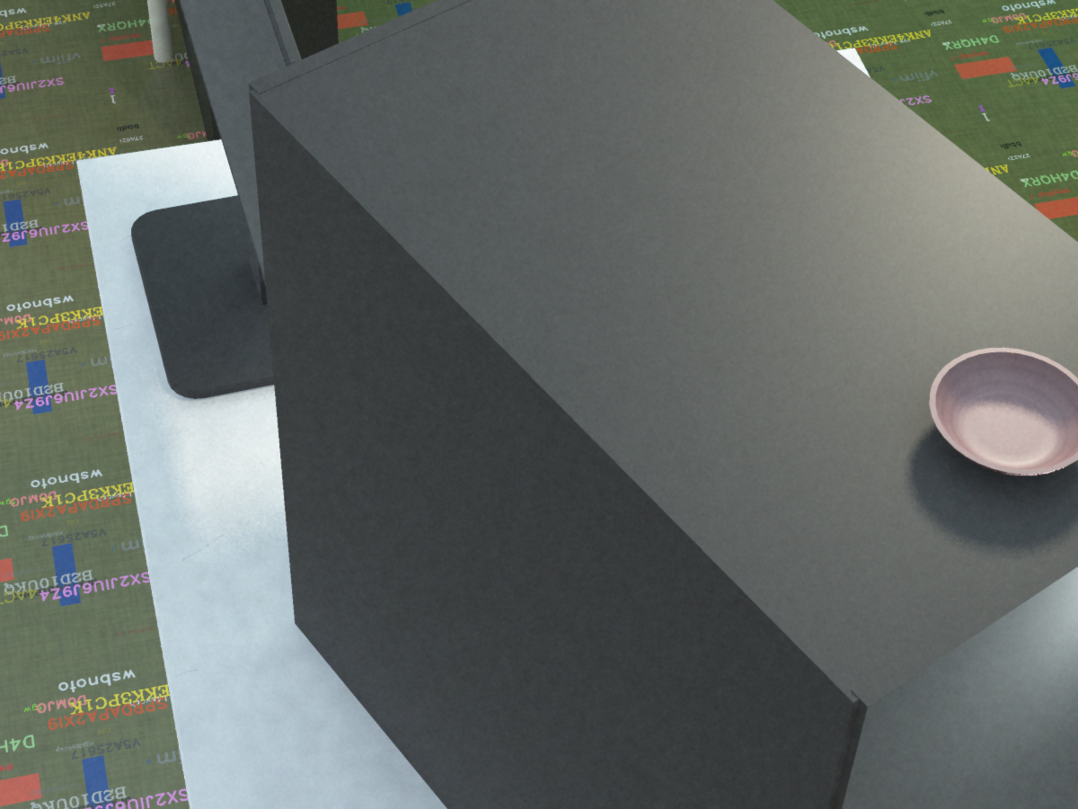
### Of the spot at (382,623) and the bowl @ (1008,411), which one is farther from the camera?
The spot at (382,623).

### Camera-to-spot at (224,234) range?
191.9 cm.

### What's the front-to-back distance from the spot at (928,600) to the spot at (478,785), relative to the camera?
43.4 cm.

### Find the depth of the spot at (578,481).
114.8 cm.

### What is the depth value of the spot at (400,261)?
120.8 cm.

